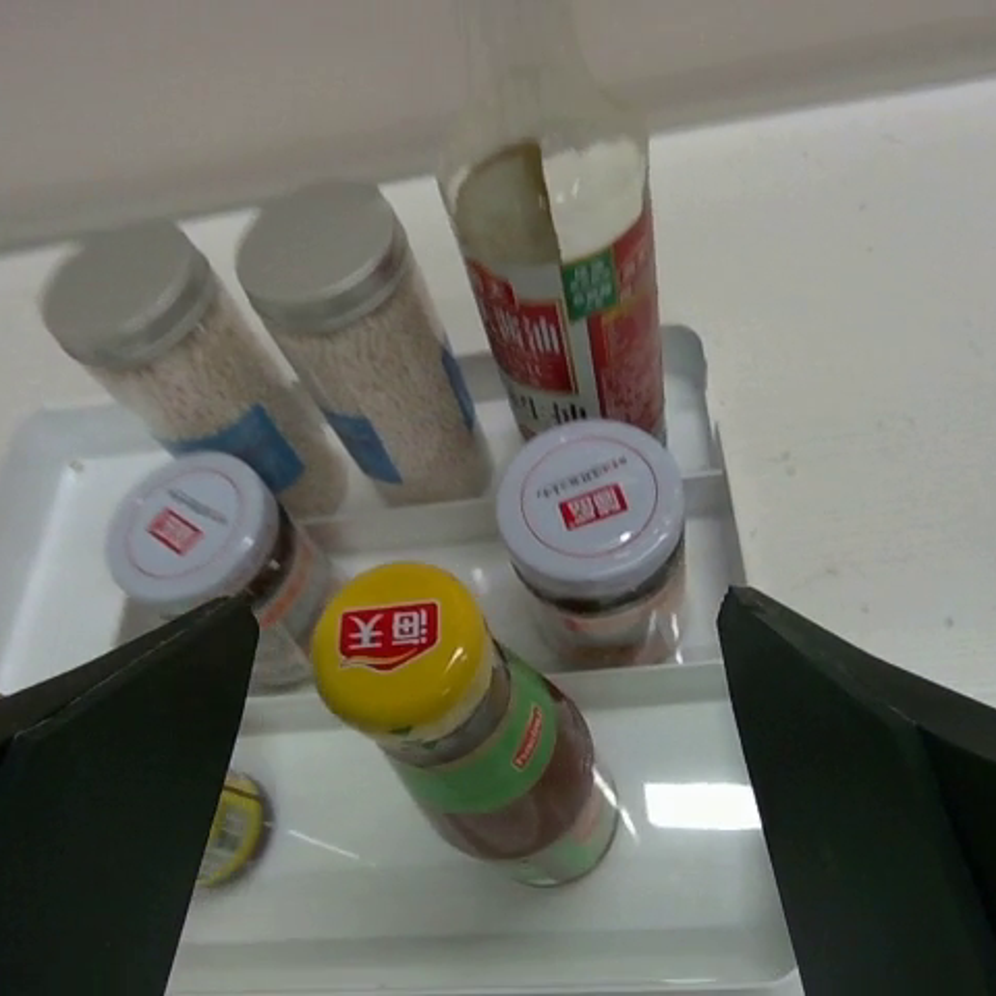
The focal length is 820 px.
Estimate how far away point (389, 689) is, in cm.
14.8
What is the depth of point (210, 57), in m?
0.481
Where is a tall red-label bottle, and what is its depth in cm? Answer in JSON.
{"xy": [542, 167], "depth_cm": 22.3}
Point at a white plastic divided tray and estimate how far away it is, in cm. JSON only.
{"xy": [357, 903], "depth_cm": 30.7}
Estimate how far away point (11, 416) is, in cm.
48.6
